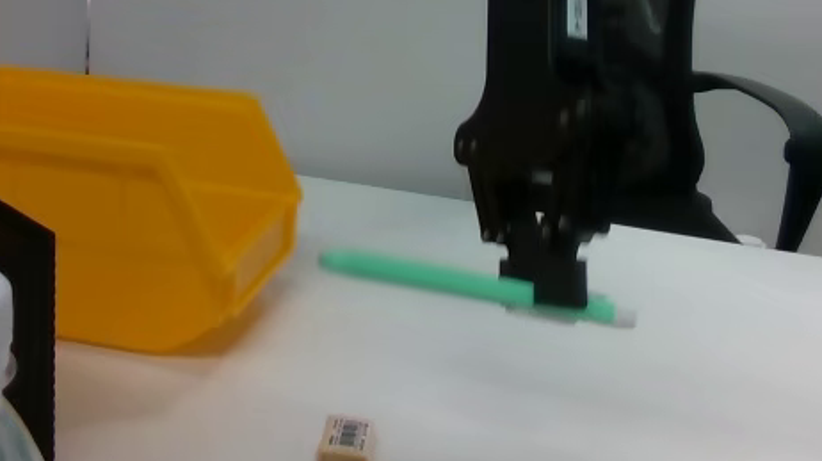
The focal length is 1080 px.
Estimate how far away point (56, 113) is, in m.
0.697
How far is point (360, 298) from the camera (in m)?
0.669
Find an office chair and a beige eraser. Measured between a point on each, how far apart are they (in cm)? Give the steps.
Office chair: at (684, 36), depth ~ 184.8 cm
Beige eraser: at (347, 444), depth ~ 47.9 cm
Difference across the image ~ 64.7 cm
Depth difference = 184.8 - 47.9 = 136.9 cm
Total distance = sqrt(difference across the image**2 + depth difference**2) = sqrt(64.7**2 + 136.9**2) = 151.4 cm
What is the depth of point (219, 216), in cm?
67.0
